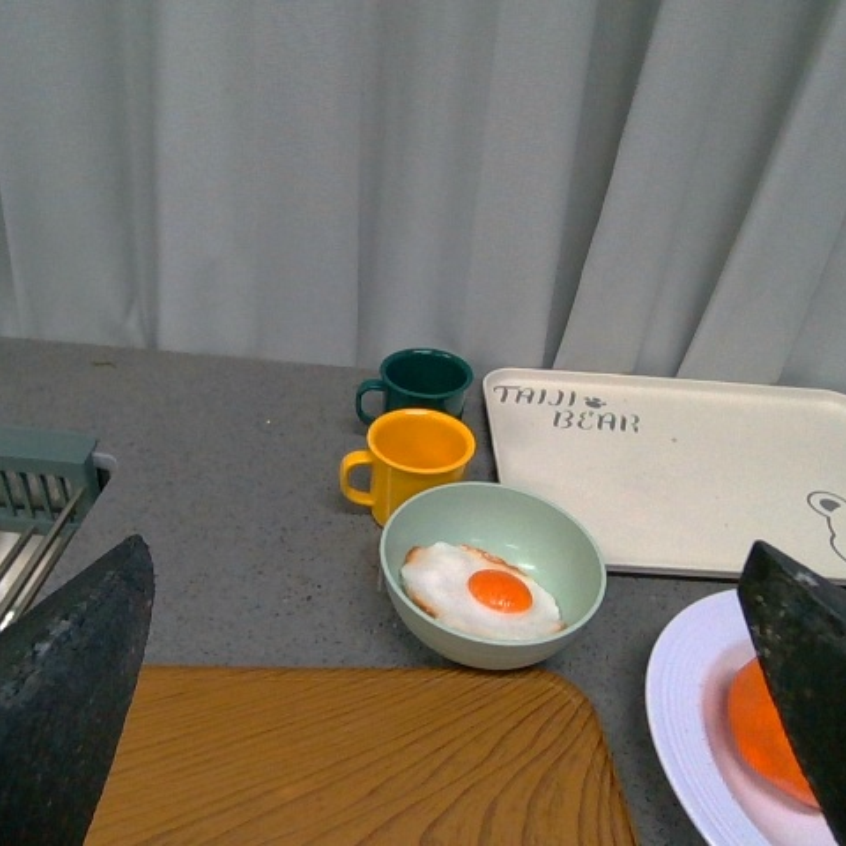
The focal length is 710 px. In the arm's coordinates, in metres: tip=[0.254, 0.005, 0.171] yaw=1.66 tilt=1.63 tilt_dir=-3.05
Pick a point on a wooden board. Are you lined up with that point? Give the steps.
Wooden board: pixel (344, 760)
Going straight down, the gripper lands: below the image
Offset right in the image: about -0.019 m
Offset up in the image: about 0.161 m
Image right, in the arm's axes = (cos(yaw), sin(yaw)) = (cos(1.66), sin(1.66)) = (-0.089, 0.996)
Image up, in the arm's axes = (-sin(yaw), cos(yaw)) = (-0.996, -0.089)
Move = offset right * image right + offset up * image up = -0.019 * (-0.089, 0.996) + 0.161 * (-0.996, -0.089) = (-0.159, -0.033) m
Goal = tip + move = (0.254, 0.005) + (-0.159, -0.033) = (0.095, -0.028) m
Length of the move = sqrt((-0.159)^2 + (-0.033)^2) = 0.162 m
Lined up (within 0.02 m)? 0.162 >= 0.02, so no
